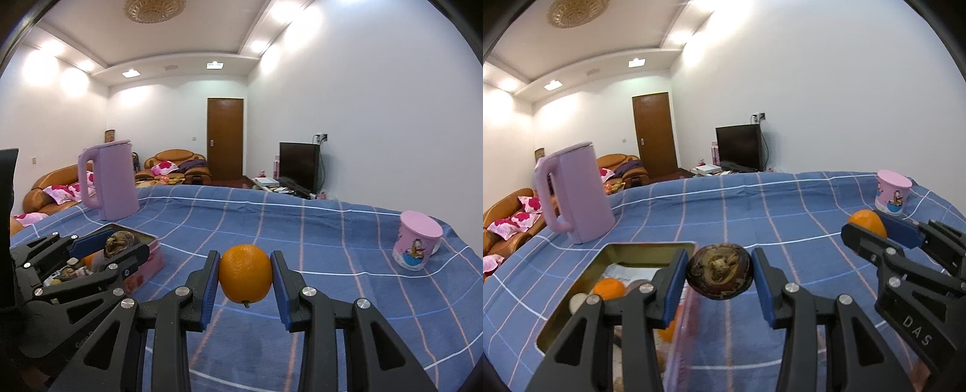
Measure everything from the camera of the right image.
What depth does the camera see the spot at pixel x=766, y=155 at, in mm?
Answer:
about 1693 mm
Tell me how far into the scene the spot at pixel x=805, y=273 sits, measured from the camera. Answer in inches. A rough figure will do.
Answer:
about 8 in
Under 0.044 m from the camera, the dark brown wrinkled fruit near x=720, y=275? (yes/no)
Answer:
no
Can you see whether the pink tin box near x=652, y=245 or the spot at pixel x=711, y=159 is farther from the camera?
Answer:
the spot at pixel x=711, y=159
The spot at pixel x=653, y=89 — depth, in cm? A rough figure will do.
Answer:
about 349 cm
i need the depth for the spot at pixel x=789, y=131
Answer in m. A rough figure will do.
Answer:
about 1.35 m
